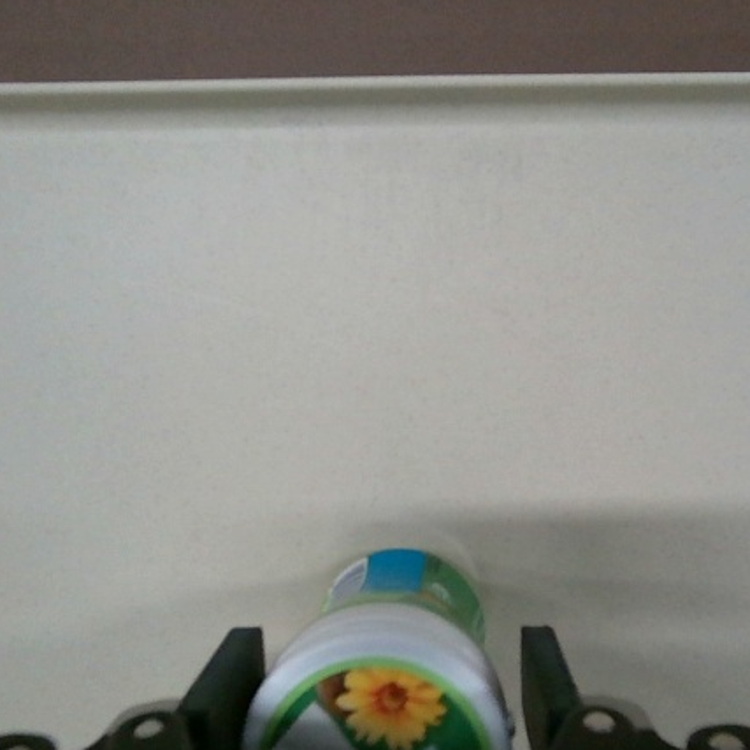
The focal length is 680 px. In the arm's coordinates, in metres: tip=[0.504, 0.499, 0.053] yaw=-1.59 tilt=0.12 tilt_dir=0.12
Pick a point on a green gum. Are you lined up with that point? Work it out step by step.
Green gum: at (383, 733)
Going straight down, the gripper lands at: (394, 649)
Offset right in the picture ~ 0.000 m
Offset up in the picture ~ -0.008 m
Picture right, in the arm's axes = (cos(yaw), sin(yaw)) = (cos(-1.59), sin(-1.59)) = (-0.019, -1.000)
Picture up, in the arm's axes = (-sin(yaw), cos(yaw)) = (1.000, -0.019)
Move = offset right * picture right + offset up * picture up = 0.000 * (-0.019, -1.000) + (-0.008) * (1.000, -0.019) = (-0.008, 0.000) m
Target = tip + move = (0.504, 0.499) + (-0.008, 0.000) = (0.496, 0.499) m
Distance to move = sqrt((-0.008)**2 + 0.000**2) = 0.008 m
Lined up (within 0.02 m)? 0.008 < 0.02, so yes
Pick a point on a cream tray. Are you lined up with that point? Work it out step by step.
Cream tray: at (394, 259)
Going straight down, the gripper lands at: (394, 649)
Offset right in the picture ~ -0.003 m
Offset up in the picture ~ 0.102 m
Picture right, in the arm's axes = (cos(yaw), sin(yaw)) = (cos(-1.59), sin(-1.59)) = (-0.019, -1.000)
Picture up, in the arm's axes = (-sin(yaw), cos(yaw)) = (1.000, -0.019)
Move = offset right * picture right + offset up * picture up = -0.003 * (-0.019, -1.000) + 0.102 * (1.000, -0.019) = (0.102, 0.001) m
Target = tip + move = (0.504, 0.499) + (0.102, 0.001) = (0.606, 0.500) m
Distance to move = sqrt(0.102**2 + 0.001**2) = 0.102 m
Lined up (within 0.02 m)? 0.102 >= 0.02, so no
